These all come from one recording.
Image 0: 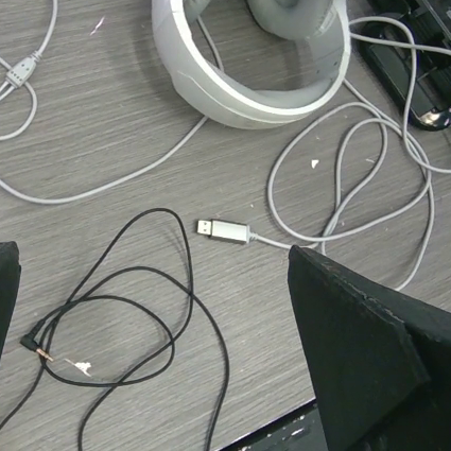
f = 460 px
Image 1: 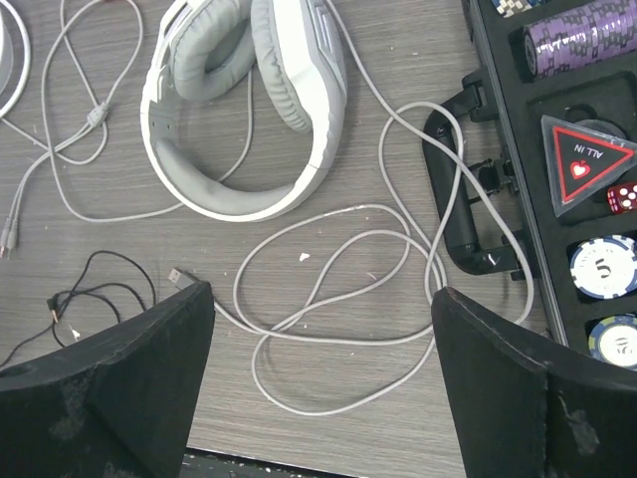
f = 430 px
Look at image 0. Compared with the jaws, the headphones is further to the right in the image.
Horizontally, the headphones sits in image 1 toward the left.
